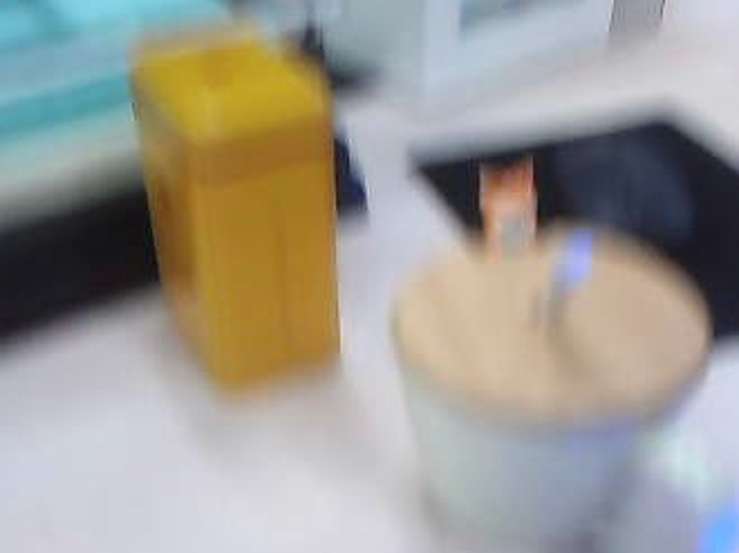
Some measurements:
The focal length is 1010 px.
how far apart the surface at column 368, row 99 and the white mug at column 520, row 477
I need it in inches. ~15.2 inches.
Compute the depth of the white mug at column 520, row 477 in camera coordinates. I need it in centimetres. ~31.6 centimetres.
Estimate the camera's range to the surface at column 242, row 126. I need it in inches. ~14.1 inches.
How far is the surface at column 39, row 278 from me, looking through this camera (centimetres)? ~44.8 centimetres.
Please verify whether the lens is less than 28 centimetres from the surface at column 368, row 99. Nope.
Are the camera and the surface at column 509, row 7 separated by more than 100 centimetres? Nope.
